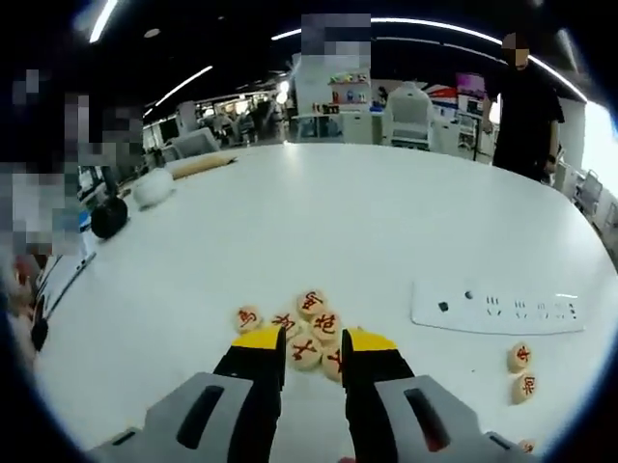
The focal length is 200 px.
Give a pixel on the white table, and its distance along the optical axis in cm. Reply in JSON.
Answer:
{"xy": [319, 212], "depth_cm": 30.4}

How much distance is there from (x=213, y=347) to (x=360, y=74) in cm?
400.6

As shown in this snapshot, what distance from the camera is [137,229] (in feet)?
1.167

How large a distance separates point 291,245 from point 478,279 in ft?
0.738

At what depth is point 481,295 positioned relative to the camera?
0.482 ft

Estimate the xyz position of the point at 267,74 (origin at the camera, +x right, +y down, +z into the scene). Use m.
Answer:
(-1.022, -3.728, 3.602)

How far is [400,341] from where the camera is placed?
135 mm

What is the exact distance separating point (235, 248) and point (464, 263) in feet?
0.933

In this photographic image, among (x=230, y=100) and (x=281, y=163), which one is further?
(x=230, y=100)

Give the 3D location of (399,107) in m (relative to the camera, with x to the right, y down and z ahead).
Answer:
(0.931, -1.364, 1.735)

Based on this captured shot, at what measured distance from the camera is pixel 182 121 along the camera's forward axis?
3.797m

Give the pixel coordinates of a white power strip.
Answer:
(497, 307)

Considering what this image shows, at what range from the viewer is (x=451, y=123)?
185.6cm

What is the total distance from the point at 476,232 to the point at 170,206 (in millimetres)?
625

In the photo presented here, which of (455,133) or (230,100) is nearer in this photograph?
(455,133)

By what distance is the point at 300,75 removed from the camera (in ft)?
11.290

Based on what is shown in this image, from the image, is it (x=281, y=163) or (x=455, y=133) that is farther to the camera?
(x=455, y=133)

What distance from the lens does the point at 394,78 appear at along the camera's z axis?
3259 millimetres

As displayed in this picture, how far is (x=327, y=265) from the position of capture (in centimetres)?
21.5
